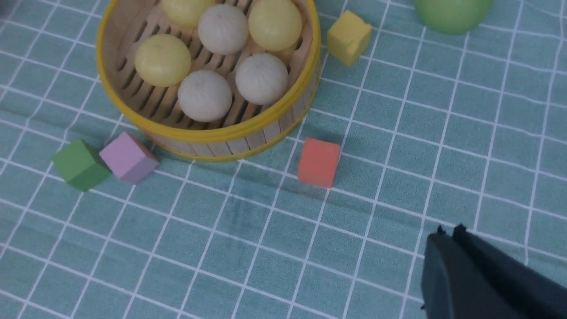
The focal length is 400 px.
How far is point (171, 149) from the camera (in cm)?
42.3
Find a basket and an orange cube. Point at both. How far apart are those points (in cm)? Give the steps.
Basket: at (229, 138), depth ≈ 38.2 cm
Orange cube: at (321, 152), depth ≈ 39.3 cm
Gap in the image plane ≈ 9.0 cm
Depth gap = 39.3 − 38.2 = 1.1 cm
Distance = √(gap in the image plane² + depth gap²) = √(9.0² + 1.1²) = 9.1 cm
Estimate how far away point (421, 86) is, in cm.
45.2
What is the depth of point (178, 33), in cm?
44.2
